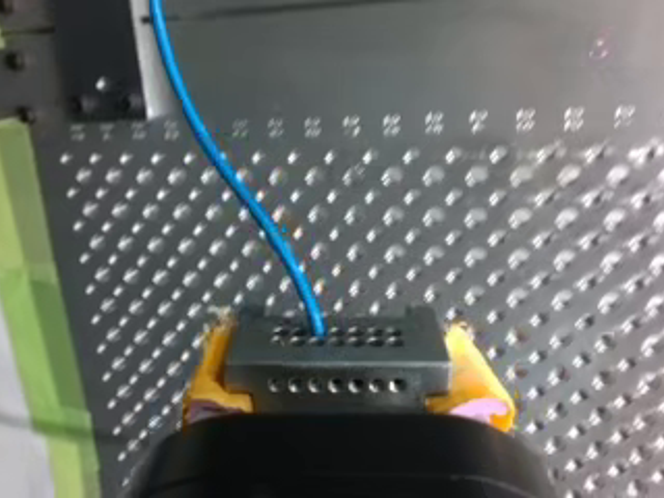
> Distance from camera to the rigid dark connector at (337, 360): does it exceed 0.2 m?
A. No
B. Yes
A.
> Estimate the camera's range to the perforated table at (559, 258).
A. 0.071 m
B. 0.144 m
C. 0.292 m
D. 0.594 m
C.
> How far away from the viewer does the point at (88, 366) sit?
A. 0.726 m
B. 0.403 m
B.
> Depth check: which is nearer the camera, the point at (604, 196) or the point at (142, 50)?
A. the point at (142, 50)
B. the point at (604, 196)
B.
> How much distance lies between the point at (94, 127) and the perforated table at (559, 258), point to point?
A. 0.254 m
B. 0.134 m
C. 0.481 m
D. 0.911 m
A.
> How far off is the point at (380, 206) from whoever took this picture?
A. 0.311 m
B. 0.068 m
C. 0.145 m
A.
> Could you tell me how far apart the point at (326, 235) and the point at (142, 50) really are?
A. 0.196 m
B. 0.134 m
B.
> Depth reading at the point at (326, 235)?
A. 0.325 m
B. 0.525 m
A.
